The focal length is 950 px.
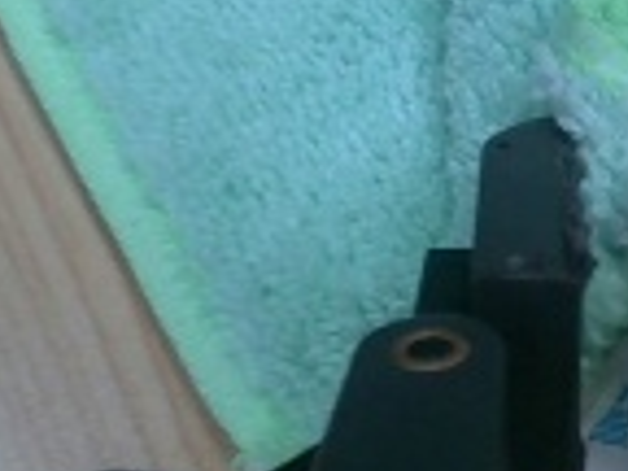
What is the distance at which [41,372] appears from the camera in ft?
0.44

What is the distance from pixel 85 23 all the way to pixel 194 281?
0.05 meters

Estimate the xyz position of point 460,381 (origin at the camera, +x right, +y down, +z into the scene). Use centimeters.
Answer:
(1.0, 1.0, 6.6)

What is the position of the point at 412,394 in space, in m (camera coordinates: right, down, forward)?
(0.007, 0.011, 0.066)

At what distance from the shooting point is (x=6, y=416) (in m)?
0.13

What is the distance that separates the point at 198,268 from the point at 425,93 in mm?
38

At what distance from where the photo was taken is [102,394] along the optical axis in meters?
0.13

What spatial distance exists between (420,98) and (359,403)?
0.243 ft

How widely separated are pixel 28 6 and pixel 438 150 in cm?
7.2

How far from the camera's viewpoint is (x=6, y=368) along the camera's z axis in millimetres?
134

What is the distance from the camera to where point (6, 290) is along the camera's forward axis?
139mm

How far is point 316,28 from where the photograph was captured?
14.3cm

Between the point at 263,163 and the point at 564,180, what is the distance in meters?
0.06

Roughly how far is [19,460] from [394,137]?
6.1cm

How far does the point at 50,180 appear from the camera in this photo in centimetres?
14.4

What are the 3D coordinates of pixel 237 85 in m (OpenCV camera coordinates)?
(-0.010, -0.022, 0.143)

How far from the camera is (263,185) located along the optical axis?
136mm

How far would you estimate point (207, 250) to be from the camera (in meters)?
0.13
